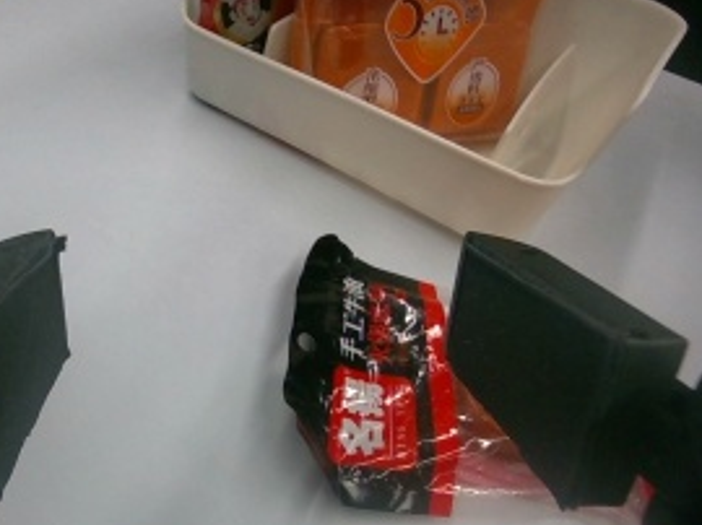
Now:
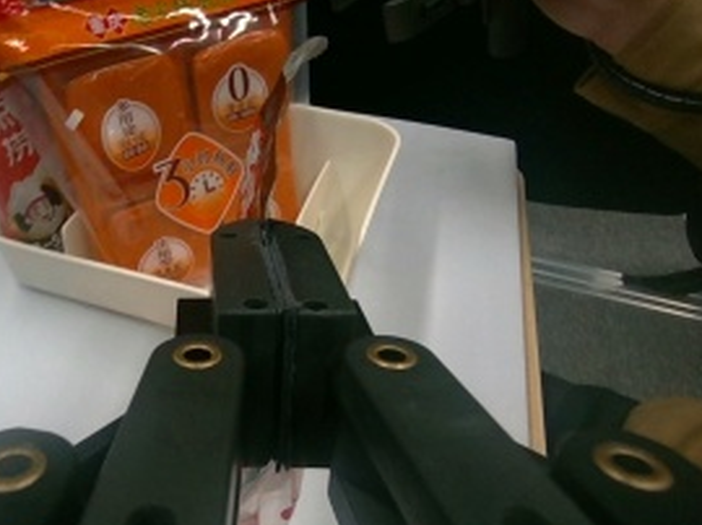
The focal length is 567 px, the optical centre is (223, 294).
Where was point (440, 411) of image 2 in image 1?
on the gripper
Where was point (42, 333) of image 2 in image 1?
[207, 147]
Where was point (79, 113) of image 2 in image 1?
out of view
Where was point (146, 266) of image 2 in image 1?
[347, 97]
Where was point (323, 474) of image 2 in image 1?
hidden
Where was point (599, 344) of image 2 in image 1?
out of view
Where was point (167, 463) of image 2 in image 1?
on the gripper
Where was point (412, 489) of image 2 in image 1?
on the gripper
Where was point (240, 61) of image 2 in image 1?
out of view
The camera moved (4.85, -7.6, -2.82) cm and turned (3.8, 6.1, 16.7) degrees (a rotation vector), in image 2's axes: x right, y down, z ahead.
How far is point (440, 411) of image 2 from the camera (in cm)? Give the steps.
Same point in image 1: it moves with the camera, so can't triangulate
Estimated depth ~ 6.6 cm
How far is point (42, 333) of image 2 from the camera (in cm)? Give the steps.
Same point in image 1: (207, 147)
Lens distortion: small
Corrected for the turn = (207, 147) rotated by (-3.8, -6.1, -16.7) degrees = (111, 204)
Shift in y = 204 - 333 = -129 px
Pixels from centre = 204 - 294 = -90 px
Depth = (focal length * move down - pixels from centre * move ahead) / shift = (567 * (-7.6) - (-90) * (-2.82)) / (-129) = (-4309.2 - 253.8) / (-129) = -4563 / (-129) = 35.4 cm
